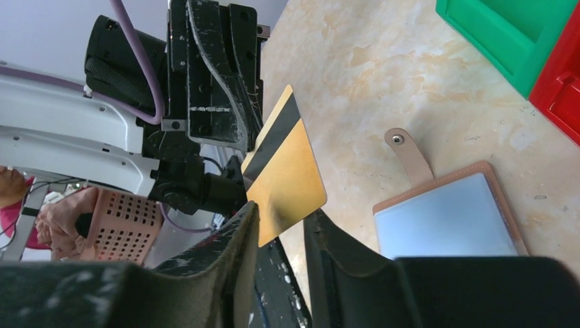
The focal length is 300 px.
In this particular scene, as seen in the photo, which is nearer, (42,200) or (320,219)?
(320,219)

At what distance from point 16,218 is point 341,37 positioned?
0.791 meters

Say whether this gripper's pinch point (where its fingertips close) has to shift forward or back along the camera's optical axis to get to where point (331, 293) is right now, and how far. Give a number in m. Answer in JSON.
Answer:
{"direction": "back", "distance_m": 0.087}

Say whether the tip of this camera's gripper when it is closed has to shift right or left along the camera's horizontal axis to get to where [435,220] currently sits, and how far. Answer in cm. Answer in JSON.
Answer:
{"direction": "right", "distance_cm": 11.2}

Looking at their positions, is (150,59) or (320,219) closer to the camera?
(320,219)

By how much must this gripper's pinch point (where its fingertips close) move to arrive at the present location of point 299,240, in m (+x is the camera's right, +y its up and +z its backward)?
(0.016, -0.069, -0.207)

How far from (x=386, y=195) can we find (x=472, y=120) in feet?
0.308

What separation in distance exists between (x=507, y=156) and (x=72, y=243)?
0.944 metres

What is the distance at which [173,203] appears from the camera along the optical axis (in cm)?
42.8

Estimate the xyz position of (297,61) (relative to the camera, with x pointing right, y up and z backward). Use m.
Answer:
(0.013, 0.174, -0.494)

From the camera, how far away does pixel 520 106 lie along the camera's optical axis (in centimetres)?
20.5

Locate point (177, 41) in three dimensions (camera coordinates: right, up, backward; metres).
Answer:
(-0.081, 0.090, -0.211)

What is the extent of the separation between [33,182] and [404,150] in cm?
77.5

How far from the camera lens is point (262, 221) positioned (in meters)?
0.173

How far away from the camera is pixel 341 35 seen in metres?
0.412

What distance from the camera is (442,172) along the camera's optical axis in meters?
0.237

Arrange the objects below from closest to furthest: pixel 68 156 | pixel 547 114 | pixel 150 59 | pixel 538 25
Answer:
pixel 547 114
pixel 538 25
pixel 150 59
pixel 68 156

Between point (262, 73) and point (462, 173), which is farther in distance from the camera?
point (262, 73)

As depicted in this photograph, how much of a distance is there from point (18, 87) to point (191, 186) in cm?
21.5

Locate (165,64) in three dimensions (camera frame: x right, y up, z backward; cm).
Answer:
(-11.5, 9.4, -27.3)

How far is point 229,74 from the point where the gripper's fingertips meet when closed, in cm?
9.7

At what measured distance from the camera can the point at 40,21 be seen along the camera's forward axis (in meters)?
0.529

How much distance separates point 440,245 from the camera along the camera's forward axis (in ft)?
0.694

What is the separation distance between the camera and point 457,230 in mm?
205

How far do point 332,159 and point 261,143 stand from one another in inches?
7.90

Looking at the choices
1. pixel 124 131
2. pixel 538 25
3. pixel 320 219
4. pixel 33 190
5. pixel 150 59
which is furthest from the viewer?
pixel 33 190

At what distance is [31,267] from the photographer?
33 mm
